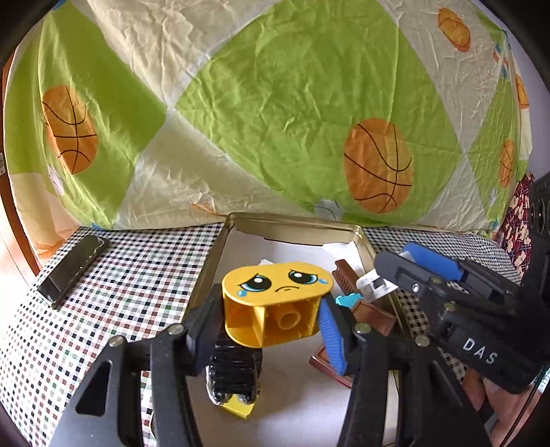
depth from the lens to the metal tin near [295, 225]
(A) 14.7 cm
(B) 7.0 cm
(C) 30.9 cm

C

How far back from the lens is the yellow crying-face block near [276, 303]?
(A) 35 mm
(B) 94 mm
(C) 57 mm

B

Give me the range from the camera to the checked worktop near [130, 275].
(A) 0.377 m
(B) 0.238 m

B

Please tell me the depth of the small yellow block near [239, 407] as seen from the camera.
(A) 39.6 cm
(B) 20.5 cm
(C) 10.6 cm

C

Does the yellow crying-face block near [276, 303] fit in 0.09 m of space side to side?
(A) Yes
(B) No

A

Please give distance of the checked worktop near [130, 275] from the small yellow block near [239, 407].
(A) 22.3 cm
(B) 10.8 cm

A

